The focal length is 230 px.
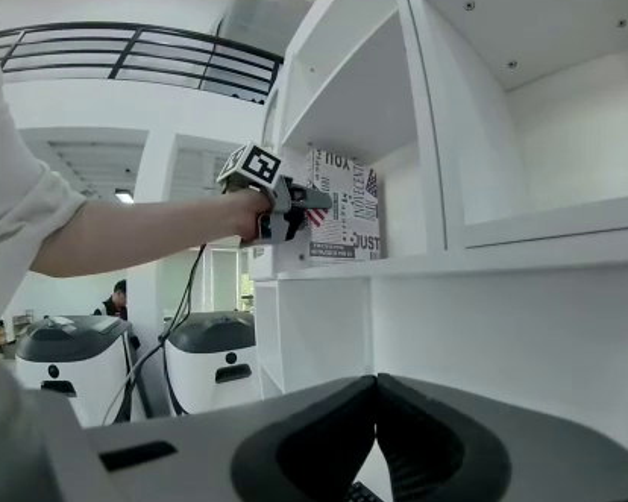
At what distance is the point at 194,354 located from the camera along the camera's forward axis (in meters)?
0.919

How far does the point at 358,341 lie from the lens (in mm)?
554

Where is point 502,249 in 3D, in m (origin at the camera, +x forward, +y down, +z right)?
(0.099, -0.002, 0.104)

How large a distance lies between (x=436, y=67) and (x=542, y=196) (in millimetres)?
244

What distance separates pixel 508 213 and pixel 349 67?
316mm

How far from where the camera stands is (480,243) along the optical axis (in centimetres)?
11.3

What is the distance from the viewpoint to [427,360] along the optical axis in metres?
0.403

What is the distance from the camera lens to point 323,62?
1.901 ft

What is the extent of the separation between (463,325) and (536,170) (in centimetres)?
29.0

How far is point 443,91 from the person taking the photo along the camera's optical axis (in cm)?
14.1

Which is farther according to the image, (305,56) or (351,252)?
(305,56)

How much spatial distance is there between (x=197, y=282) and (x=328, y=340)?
21.352ft

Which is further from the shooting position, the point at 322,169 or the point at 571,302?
the point at 322,169

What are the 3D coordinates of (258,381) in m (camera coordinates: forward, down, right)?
(1.007, 0.600, -0.284)

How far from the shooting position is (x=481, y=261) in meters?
0.111

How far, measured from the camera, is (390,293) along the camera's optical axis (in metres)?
0.520

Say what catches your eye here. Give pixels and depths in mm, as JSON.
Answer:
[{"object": "book", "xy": [345, 222], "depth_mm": 475}]

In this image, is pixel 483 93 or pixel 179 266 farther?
pixel 179 266
